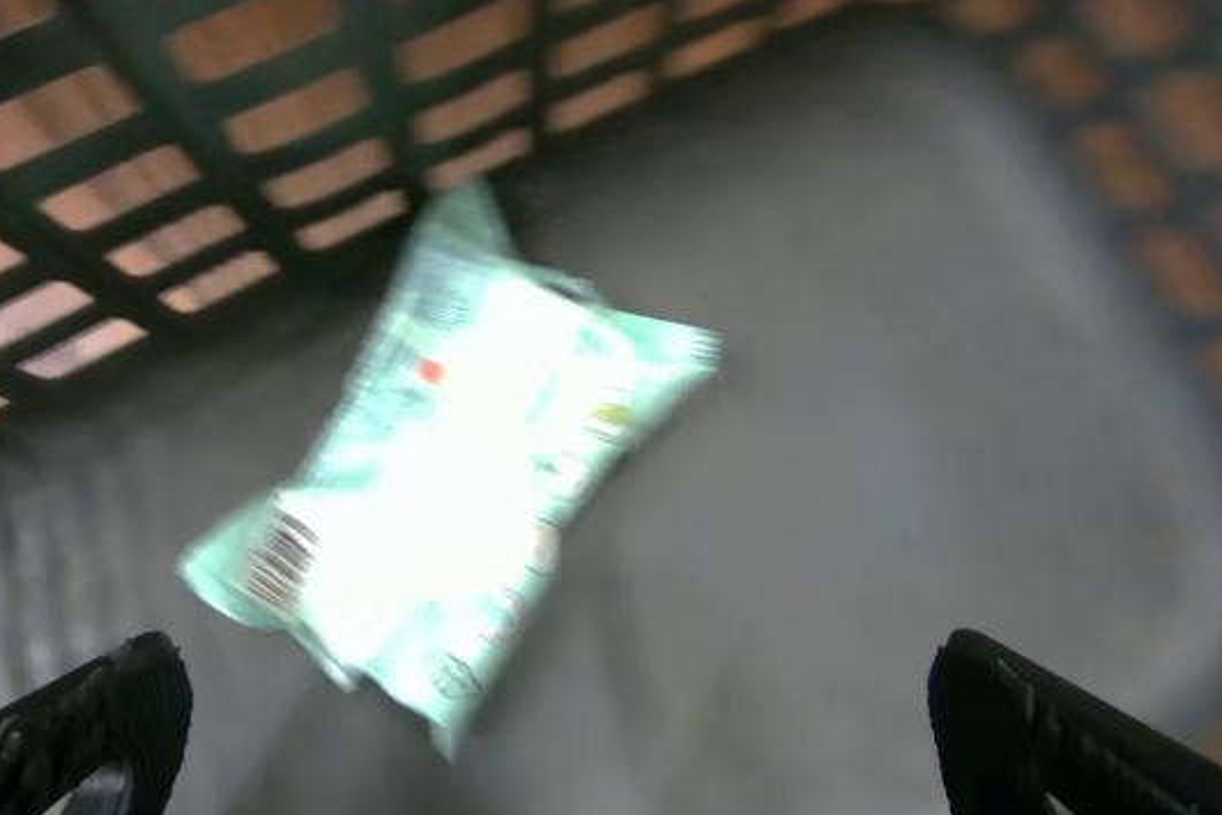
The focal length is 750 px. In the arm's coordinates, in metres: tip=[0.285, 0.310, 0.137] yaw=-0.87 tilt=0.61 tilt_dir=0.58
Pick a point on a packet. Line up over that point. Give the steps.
Packet: at (512, 381)
Where the gripper would land: (528, 603)
Error right in the picture ≈ -0.005 m
Error up in the picture ≈ 0.054 m
Picture right, in the arm's axes = (cos(yaw), sin(yaw)) = (cos(-0.87), sin(-0.87)) = (0.645, -0.764)
Picture up, in the arm's axes = (-sin(yaw), cos(yaw)) = (0.764, 0.645)
Move = error right × picture right + error up × picture up = -0.005 × (0.645, -0.764) + 0.054 × (0.764, 0.645) = (0.038, 0.039) m
Goal = tip + move = (0.285, 0.310) + (0.038, 0.039) = (0.323, 0.349) m
Distance to move = √(0.038² + 0.039²) = 0.054 m
Already lined up (within 0.02 m)? 0.054 ≥ 0.02, so no
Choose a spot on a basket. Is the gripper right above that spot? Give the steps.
Basket: at (176, 173)
Where the gripper would land: (528, 603)
Error right in the picture ≈ -0.078 m
Error up in the picture ≈ 0.091 m
Picture right, in the arm's axes = (cos(yaw), sin(yaw)) = (cos(-0.87), sin(-0.87)) = (0.645, -0.764)
Picture up, in the arm's axes = (-sin(yaw), cos(yaw)) = (0.764, 0.645)
Move = error right × picture right + error up × picture up = -0.078 × (0.645, -0.764) + 0.091 × (0.764, 0.645) = (0.019, 0.118) m
Goal = tip + move = (0.285, 0.310) + (0.019, 0.118) = (0.304, 0.428) m
Distance to move = √(0.019² + 0.118²) = 0.120 m
Lined up (within 0.02 m)? 0.120 ≥ 0.02, so no
